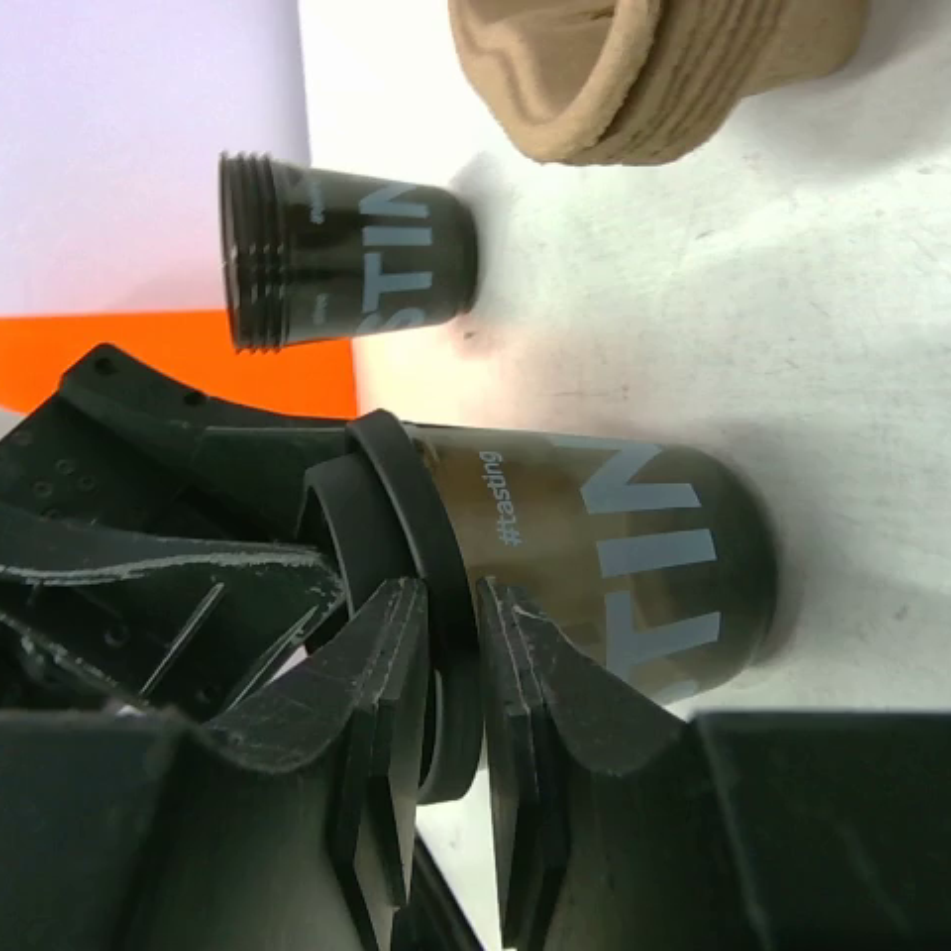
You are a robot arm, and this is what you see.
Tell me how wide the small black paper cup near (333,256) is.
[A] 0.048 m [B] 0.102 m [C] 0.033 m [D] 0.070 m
D
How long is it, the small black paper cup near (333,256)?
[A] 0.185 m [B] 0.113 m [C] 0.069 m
B
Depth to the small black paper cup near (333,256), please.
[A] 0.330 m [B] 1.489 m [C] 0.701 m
A
